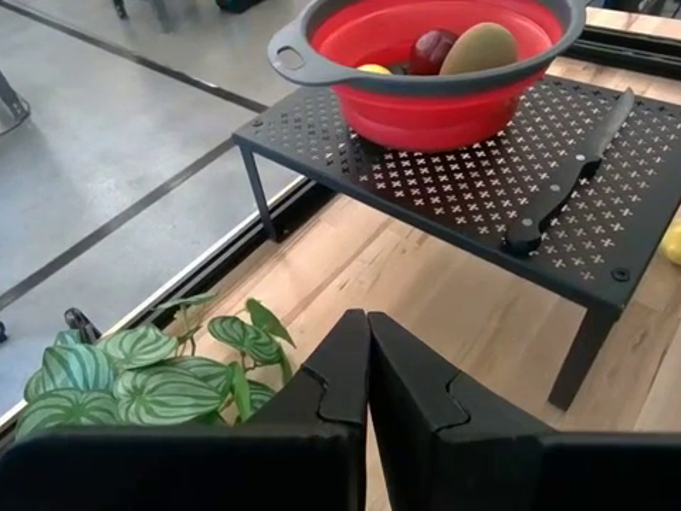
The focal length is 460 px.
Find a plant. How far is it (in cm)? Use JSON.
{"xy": [126, 381], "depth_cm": 25.3}
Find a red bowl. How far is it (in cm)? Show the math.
Pixel: (410, 112)
Endpoints: (284, 75), (541, 75)
Size in the image = 541 - 284 = 257 px
True size ~ 16.2 cm
Depth = focal length * true size / size in the image = 460 * 16.2 / 257 = 29.0 cm
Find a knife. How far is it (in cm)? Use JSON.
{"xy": [539, 212], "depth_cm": 28.2}
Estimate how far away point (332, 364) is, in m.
0.077
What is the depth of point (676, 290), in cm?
39.8
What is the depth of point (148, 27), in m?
3.358
